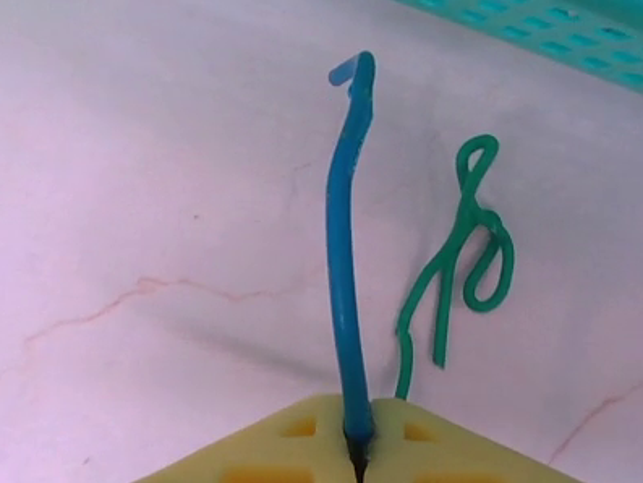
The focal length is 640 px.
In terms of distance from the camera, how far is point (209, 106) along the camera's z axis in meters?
0.154

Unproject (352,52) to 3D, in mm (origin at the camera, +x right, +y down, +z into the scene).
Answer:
(8, -48, 157)

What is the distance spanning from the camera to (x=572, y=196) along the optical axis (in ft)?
0.536

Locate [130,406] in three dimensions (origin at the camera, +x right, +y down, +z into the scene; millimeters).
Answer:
(-44, 37, 150)

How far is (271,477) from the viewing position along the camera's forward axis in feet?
0.242

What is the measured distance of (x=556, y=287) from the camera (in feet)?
0.532

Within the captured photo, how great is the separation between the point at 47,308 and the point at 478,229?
0.342ft

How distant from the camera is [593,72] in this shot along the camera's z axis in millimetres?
158

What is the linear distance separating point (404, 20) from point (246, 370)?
95mm

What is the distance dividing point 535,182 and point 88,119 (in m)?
0.112

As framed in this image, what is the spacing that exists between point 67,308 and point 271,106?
6.7 centimetres

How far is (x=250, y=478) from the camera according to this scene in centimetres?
7.4

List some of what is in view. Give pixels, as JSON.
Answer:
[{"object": "blue cable", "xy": [342, 253]}]

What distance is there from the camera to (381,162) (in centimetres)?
15.8

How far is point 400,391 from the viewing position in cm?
15.6
